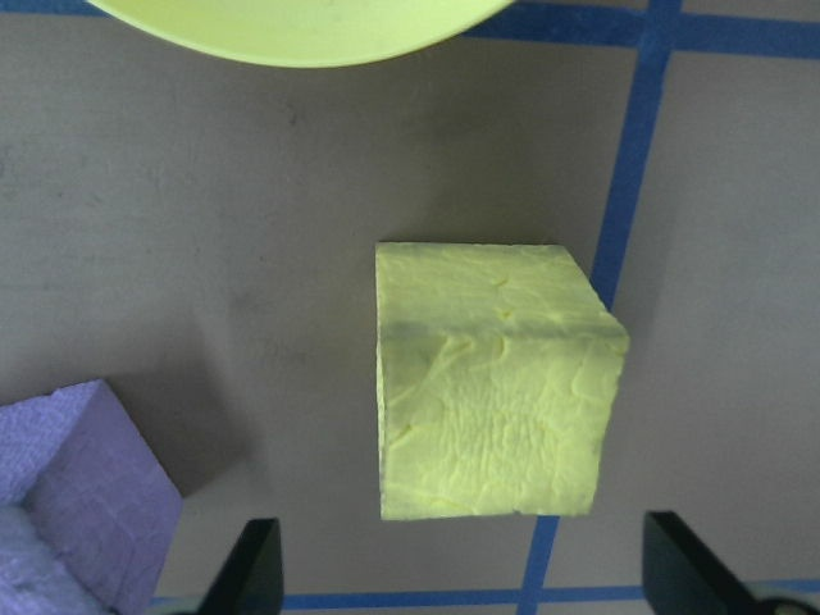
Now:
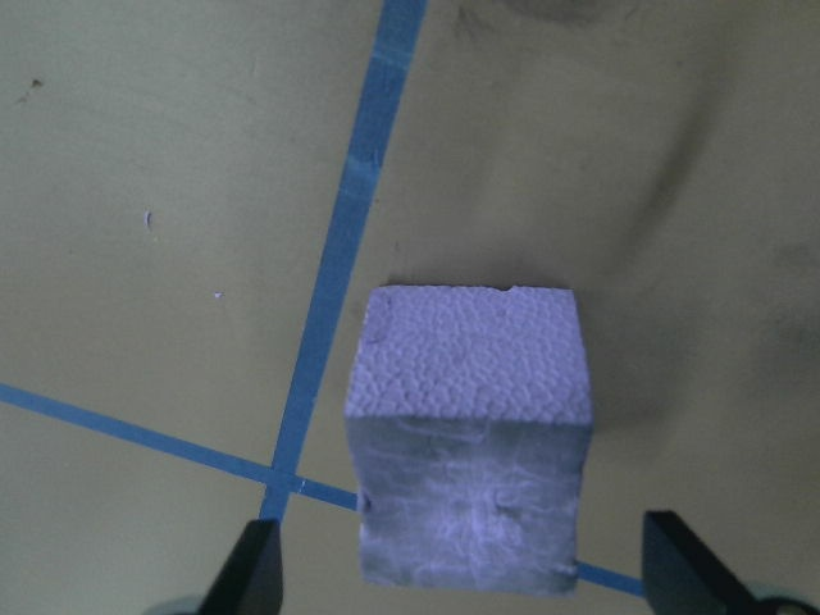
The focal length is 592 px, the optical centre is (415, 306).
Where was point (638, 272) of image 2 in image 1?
[144, 349]
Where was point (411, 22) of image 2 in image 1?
out of view
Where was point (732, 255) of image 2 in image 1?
[202, 315]
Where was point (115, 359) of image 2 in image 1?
out of view
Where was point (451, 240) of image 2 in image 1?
out of view
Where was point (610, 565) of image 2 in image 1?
[306, 589]
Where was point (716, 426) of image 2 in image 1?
[295, 446]
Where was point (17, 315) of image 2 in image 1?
out of view
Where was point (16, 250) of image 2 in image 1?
out of view
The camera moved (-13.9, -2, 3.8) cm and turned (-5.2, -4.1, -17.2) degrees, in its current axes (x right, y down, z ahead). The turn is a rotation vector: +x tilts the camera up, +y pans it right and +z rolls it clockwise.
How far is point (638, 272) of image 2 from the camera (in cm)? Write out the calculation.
Same point in image 1: (144, 349)
Lens distortion: small
With the camera's turn undone = (144, 349) rotated by (5.2, 4.1, 17.2) degrees = (200, 222)
Shift in x = 200 - 638 = -438 px
Pixels from centre = 200 - 415 = -215 px
Depth = (focal length × move right - pixels from centre × move ahead) / shift = (592 × (-13.9) - (-215) × 3.8) / (-438) = (-8228.8 - (-817)) / (-438) = -7411.8 / (-438) = 16.9 cm
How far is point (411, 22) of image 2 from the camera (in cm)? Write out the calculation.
Same point in image 1: out of view, so can't triangulate
Depth by eye ≈ 14.3 cm
